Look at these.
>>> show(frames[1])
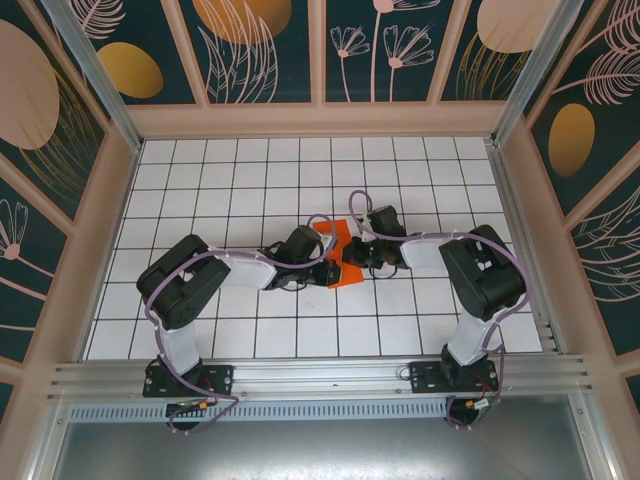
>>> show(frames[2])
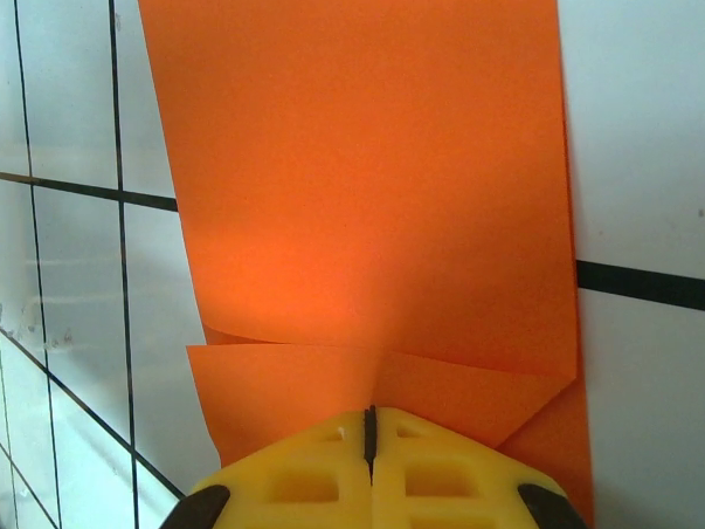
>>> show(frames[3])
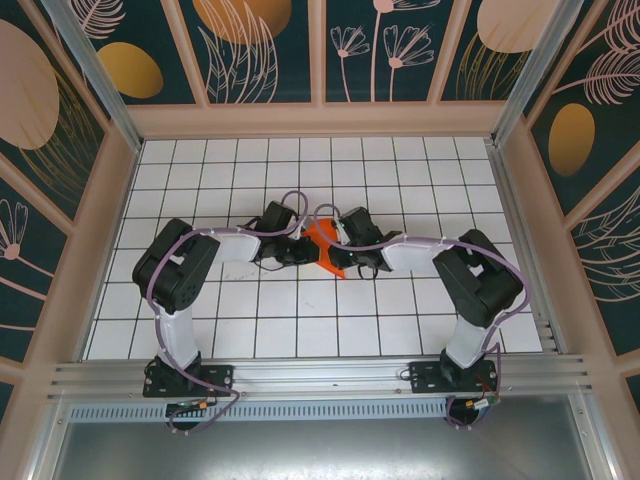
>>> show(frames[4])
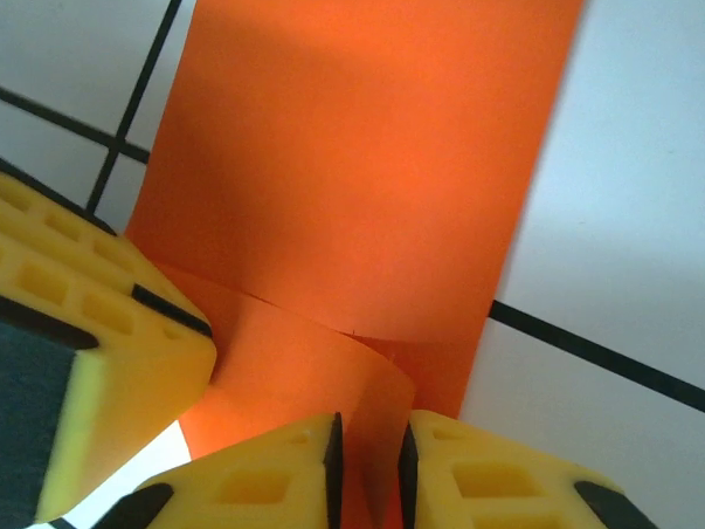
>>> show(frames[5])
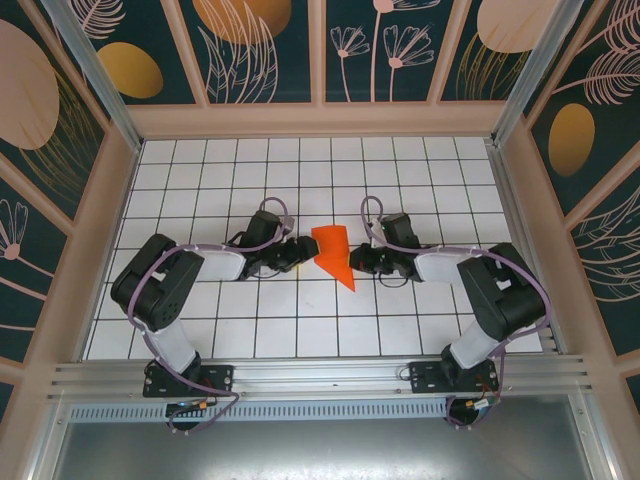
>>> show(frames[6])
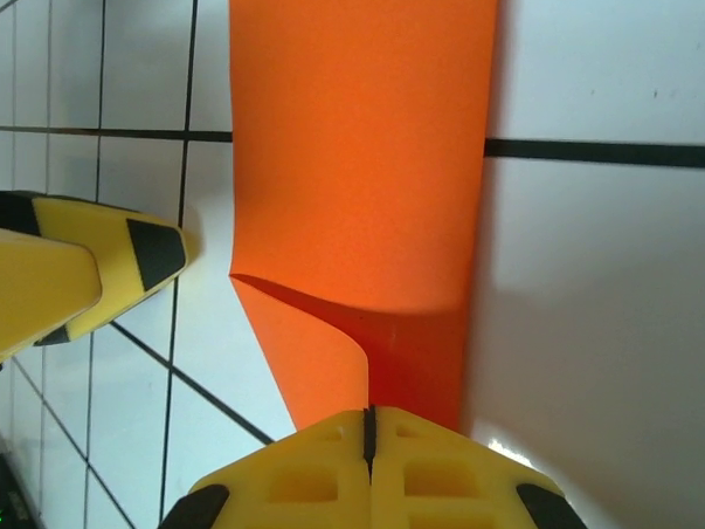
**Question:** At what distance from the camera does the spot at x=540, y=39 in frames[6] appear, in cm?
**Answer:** 9.0 cm

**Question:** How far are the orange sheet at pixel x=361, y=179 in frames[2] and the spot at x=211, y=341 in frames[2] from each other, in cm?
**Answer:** 7.2 cm

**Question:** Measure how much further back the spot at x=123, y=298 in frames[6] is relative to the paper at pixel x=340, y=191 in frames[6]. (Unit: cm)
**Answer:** 5.5 cm

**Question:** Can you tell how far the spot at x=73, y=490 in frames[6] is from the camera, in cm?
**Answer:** 30.7 cm

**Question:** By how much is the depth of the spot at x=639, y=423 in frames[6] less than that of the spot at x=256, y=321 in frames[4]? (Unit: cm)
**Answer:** 3.2 cm

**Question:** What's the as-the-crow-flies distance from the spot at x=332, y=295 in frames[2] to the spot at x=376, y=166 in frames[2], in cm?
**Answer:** 2.9 cm

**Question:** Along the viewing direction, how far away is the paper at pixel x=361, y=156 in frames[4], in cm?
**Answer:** 10.9 cm

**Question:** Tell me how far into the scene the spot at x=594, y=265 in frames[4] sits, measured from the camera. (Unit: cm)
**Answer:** 9.2 cm

